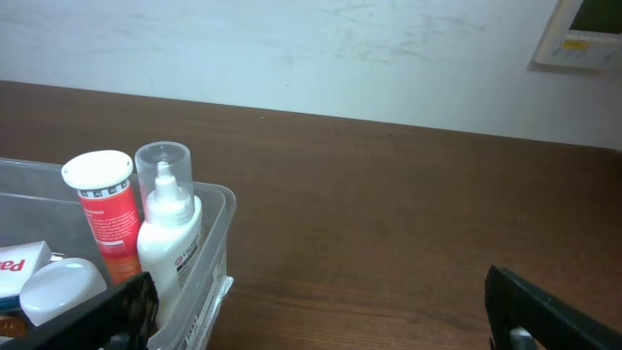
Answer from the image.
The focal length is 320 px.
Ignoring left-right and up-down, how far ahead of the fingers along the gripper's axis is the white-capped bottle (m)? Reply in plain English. Moving straight along its axis, the tool tip reaches the level of the white-capped bottle after 0.086 m.
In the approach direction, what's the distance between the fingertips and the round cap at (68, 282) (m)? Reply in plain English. To be level with the round cap at (68, 282), the gripper must still advance 0.039 m.
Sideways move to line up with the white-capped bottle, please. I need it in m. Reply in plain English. Taken left-right from the claw, the white-capped bottle is located 0.084 m to the left.
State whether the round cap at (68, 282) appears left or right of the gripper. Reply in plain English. To bring the tool in line with the round cap at (68, 282), nudge it left.
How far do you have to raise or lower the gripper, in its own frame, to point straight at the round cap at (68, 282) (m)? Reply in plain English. For the arm to point straight at the round cap at (68, 282), its up/down shift in the tool frame is 0.035 m down.
